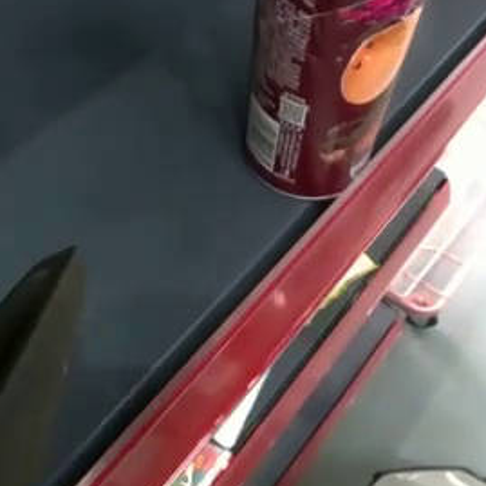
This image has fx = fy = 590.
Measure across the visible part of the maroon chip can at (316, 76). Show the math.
Physical size ≈ 6.4 cm
Opposite edges: (251, 71), (395, 82)
Apparent size = √((395 − 251)² + (82 − 71)²) = 144 px
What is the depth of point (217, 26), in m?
0.36
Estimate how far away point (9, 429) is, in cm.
8.9
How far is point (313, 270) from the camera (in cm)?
29.7
